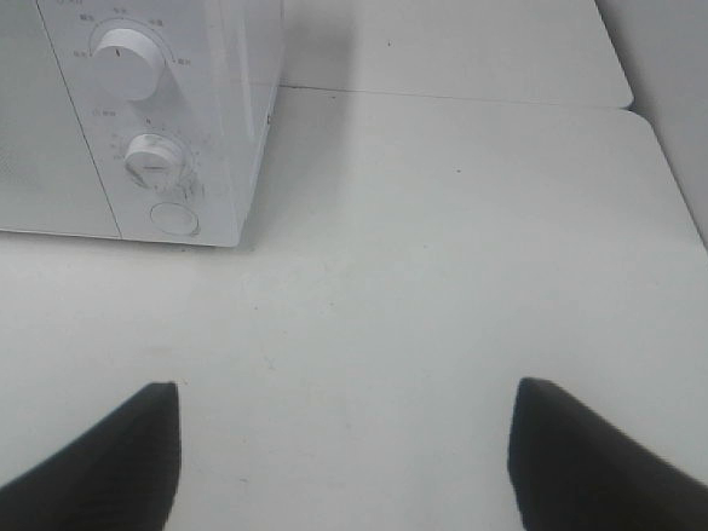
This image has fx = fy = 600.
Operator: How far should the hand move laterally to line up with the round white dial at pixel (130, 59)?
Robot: left by 4.5 inches
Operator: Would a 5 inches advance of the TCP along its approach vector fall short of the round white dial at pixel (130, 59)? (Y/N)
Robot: Y
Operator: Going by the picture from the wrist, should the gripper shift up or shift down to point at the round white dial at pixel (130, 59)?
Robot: up
